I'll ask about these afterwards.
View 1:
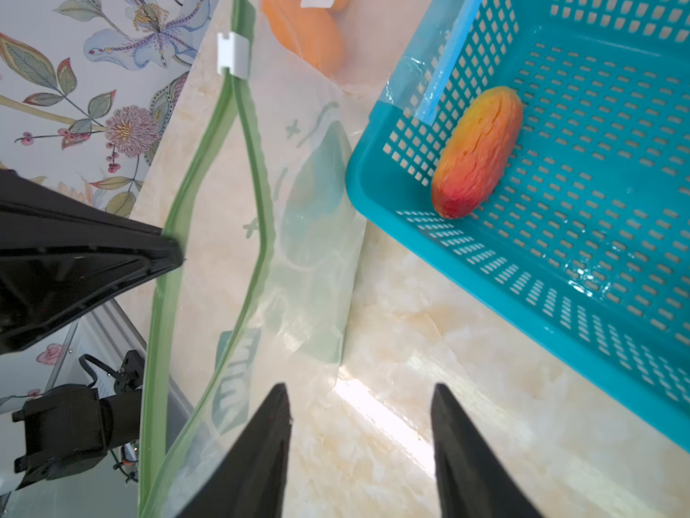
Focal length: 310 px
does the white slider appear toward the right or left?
Left.
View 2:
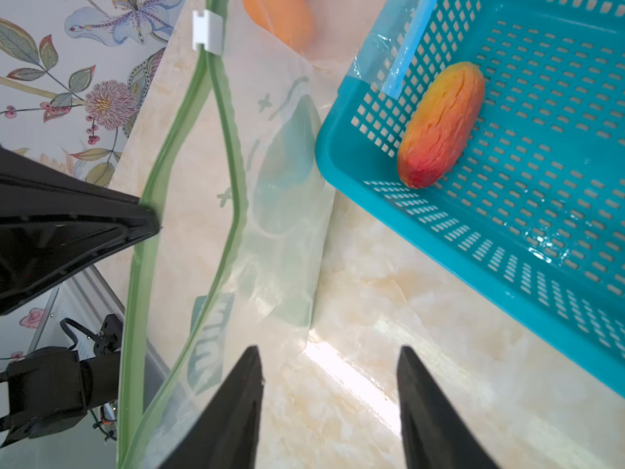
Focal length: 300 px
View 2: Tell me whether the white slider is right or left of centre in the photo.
Left.
